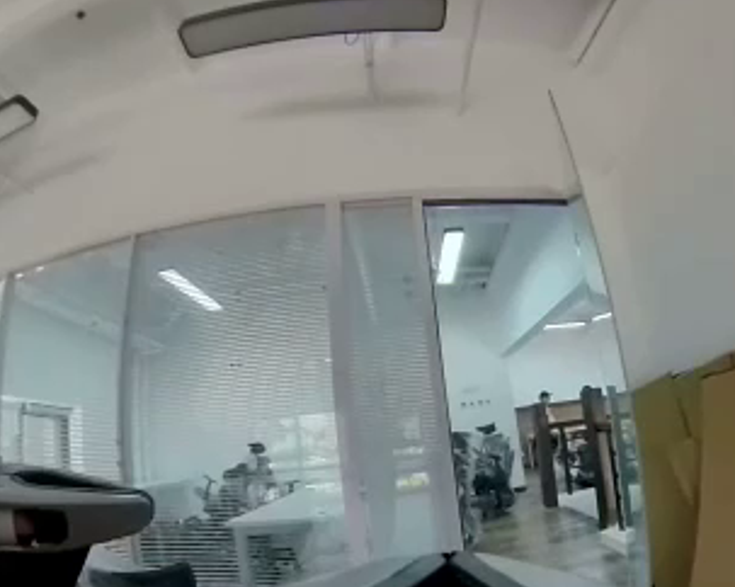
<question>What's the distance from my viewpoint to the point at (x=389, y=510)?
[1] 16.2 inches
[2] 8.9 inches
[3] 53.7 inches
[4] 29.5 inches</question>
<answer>3</answer>
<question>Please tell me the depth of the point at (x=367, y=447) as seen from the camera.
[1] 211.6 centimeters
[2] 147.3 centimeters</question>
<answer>2</answer>
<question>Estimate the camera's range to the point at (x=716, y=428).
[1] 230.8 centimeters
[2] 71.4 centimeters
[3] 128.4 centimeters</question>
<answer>2</answer>
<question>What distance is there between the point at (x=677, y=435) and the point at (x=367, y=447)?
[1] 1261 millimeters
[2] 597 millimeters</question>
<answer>1</answer>
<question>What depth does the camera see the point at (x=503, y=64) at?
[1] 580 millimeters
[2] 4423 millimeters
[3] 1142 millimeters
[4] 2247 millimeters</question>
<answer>4</answer>
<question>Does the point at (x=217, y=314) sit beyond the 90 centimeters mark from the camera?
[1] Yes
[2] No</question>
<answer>1</answer>
